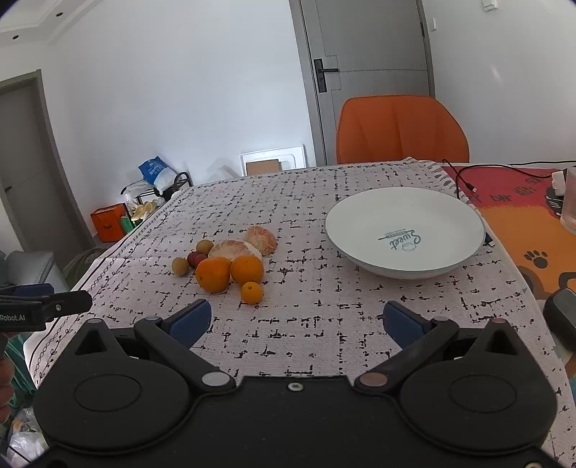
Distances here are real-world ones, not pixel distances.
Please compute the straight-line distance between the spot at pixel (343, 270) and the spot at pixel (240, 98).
roughly 1.75 m
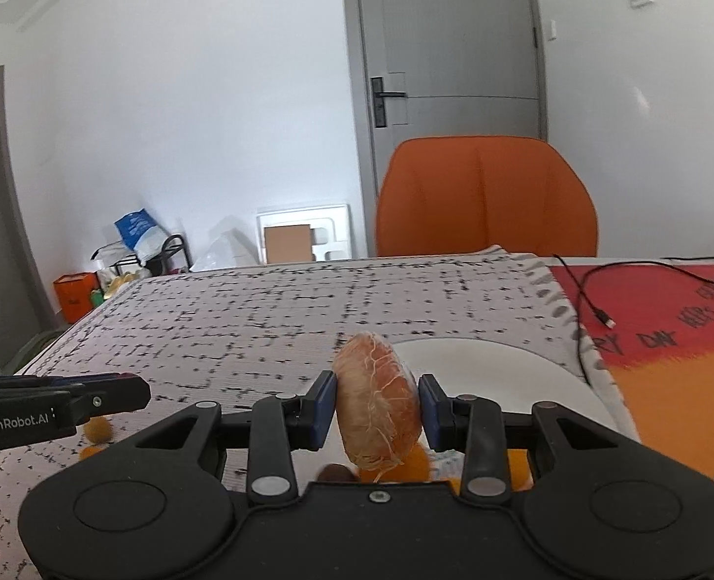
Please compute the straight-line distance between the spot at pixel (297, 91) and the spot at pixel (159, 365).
roughly 1.53 m
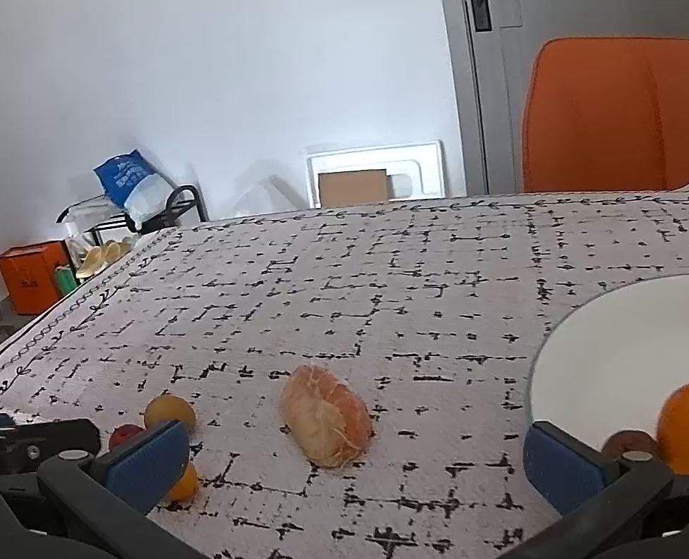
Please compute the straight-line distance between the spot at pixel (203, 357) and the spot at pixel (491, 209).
roughly 0.30 m
